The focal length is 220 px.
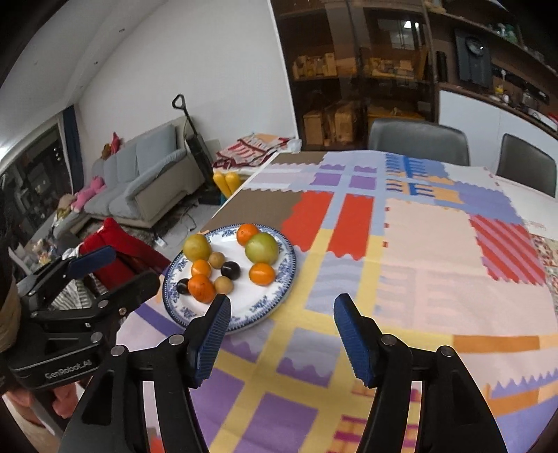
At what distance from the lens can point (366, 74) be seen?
832 millimetres

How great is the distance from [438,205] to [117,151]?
3704 millimetres

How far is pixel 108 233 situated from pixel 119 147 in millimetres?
3158

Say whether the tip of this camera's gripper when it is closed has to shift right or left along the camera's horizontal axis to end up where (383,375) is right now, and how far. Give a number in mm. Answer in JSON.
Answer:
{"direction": "right", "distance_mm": 35}

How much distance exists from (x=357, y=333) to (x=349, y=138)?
1.374 meters

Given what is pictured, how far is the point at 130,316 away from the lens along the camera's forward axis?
285 millimetres

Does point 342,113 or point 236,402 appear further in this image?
point 342,113

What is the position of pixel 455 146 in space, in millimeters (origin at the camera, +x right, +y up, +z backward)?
(565, 307, -479)

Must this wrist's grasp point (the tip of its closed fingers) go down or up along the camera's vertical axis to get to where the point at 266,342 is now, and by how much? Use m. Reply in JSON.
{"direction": "down", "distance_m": 0.084}

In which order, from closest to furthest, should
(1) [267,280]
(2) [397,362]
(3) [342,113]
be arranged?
1. (2) [397,362]
2. (1) [267,280]
3. (3) [342,113]

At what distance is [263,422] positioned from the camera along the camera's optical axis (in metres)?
0.162

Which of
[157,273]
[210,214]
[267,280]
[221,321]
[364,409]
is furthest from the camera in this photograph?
[210,214]

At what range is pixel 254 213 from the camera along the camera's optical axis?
0.440 metres

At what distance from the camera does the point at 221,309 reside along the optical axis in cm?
10.2

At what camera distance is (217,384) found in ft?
0.657

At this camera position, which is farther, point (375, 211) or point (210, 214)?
point (210, 214)

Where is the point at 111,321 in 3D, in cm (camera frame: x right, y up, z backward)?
(-9.0, -4.3, -8.1)

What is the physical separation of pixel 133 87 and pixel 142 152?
89.7 cm

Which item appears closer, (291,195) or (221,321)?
(221,321)

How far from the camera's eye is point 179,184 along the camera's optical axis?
1.842 meters

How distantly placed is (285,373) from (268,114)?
1.726m

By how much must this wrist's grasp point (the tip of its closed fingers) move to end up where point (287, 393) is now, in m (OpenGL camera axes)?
(0.005, -0.125, -0.056)

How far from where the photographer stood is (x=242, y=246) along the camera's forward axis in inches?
13.99

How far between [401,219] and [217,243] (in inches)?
13.29

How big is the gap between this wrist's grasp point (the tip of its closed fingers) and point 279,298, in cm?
13.7

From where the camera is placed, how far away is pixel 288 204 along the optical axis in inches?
17.41

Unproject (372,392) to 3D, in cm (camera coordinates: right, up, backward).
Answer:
(9.3, -15.6, -16.7)
